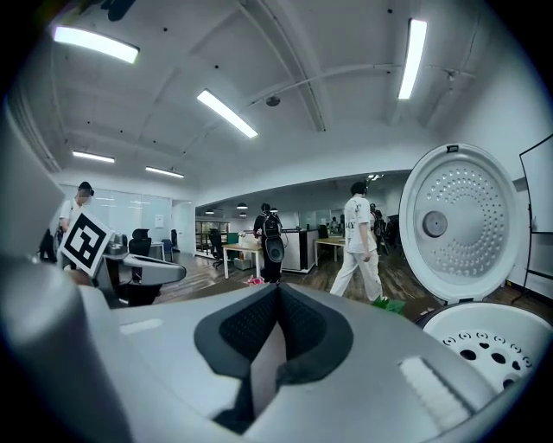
### I want the one farther from the camera, the surface at (211, 124) or the surface at (158, 227).
The surface at (158, 227).

### How far is the surface at (354, 151) from me, looking through this camera? In centimetres, please.
236cm.

### What distance separates the surface at (158, 227) from the surface at (329, 157)? In centimetres, please.
576cm.

